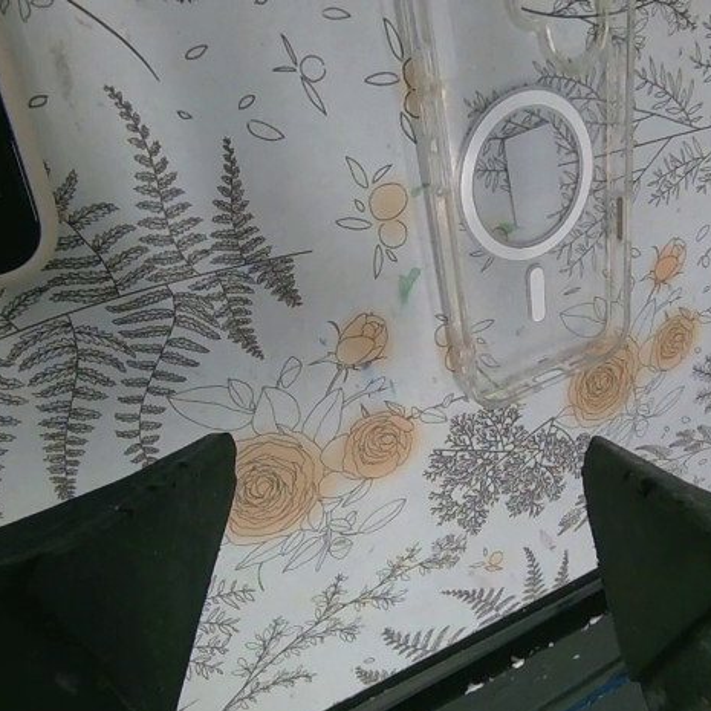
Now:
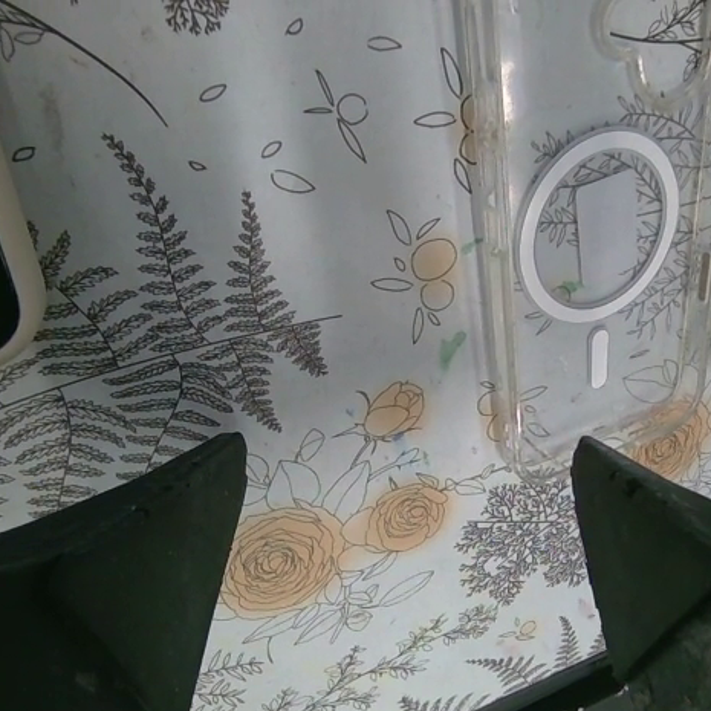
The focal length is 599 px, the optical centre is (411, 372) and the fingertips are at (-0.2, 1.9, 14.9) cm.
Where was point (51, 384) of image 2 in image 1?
[60, 310]
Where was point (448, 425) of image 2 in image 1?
[410, 355]
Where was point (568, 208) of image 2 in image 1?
[499, 158]
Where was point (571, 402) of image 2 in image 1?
[516, 335]
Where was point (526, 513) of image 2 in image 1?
[485, 442]
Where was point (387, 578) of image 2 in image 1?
[364, 505]
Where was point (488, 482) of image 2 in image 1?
[449, 411]
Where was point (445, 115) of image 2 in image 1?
[390, 75]
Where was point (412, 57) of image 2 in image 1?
[360, 25]
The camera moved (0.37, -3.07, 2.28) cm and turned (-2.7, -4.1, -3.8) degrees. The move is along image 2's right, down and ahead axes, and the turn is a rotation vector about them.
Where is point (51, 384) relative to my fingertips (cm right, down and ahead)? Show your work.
Same point in image 1: (60, 310)
Lens distortion: small
Without the rotation = (60, 310) rotated by (2.7, 4.1, 3.8) degrees = (119, 263)
Parallax in y = 263 − 384 = -121 px
Pixels from centre = 263 − 372 = -109 px
Depth = (focal length × move down − pixels from centre × move ahead) / parallax = (599 × (-3.07) − (-109) × 2.28) / (-121) = (-1838.93 − (-248.52)) / (-121) = -1590.41 / (-121) = 13.1 cm
Right of the camera = (x − centre x) × depth / focal length = (51 − 411) × 13.1 / 599 = -7.9 cm
Down from the camera = (y − centre y) × depth / focal length = (384 − 372) × 13.1 / 599 = 0.3 cm
Offset = (right, down, depth) − fingertips = (-7.9, 0.3, 13.1) − (-0.2, 1.9, 14.9) = (-7.7, -1.6, -1.8) cm
Would closing now pinch that exact spot? no
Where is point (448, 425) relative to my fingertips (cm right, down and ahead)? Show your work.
Same point in image 1: (410, 355)
Lens distortion: small
Without the rotation = (410, 355) rotated by (2.7, 4.1, 3.8) degrees = (455, 328)
Parallax in y = 328 − 425 = -97 px
Pixels from centre = 328 − 372 = -44 px
Depth = (focal length × move down − pixels from centre × move ahead) / parallax = (599 × (-3.07) − (-44) × 2.28) / (-97) = (-1838.93 − (-100.32)) / (-97) = -1738.61 / (-97) = 17.9 cm
Right of the camera = (x − centre x) × depth / focal length = (448 − 411) × 17.9 / 599 = 1.1 cm
Down from the camera = (y − centre y) × depth / focal length = (425 − 372) × 17.9 / 599 = 1.6 cm
Offset = (right, down, depth) − fingertips = (1.1, 1.6, 17.9) − (-0.2, 1.9, 14.9) = (1.3, -0.3, 3.0) cm
Would closing now pinch that exact spot? no
